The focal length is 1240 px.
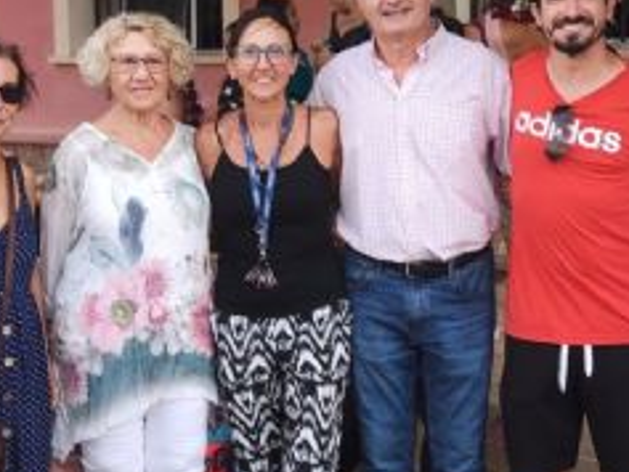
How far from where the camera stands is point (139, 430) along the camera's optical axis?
11.7 ft

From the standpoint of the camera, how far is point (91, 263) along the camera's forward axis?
3.45m

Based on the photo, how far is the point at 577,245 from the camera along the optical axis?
10.9ft

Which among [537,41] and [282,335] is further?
[537,41]

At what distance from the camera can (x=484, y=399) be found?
3.59 metres

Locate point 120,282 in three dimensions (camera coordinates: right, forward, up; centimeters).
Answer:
(-54, 346, -13)

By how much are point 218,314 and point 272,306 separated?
19cm

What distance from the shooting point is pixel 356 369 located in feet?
12.0

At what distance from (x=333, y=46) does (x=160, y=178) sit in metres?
2.80

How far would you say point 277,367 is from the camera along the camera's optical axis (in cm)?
351

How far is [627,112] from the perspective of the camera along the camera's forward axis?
3.29 metres

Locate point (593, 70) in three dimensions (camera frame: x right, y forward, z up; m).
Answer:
(0.76, 3.38, 0.45)

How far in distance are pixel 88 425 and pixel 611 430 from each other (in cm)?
146

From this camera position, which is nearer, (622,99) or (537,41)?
(622,99)

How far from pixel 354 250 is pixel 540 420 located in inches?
28.2

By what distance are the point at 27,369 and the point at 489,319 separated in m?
1.31

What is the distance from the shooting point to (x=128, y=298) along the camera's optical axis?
137 inches

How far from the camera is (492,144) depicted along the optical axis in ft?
11.8

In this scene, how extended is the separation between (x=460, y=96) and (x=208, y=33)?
730cm

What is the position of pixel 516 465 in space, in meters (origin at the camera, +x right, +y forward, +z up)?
(0.58, 3.55, -0.66)
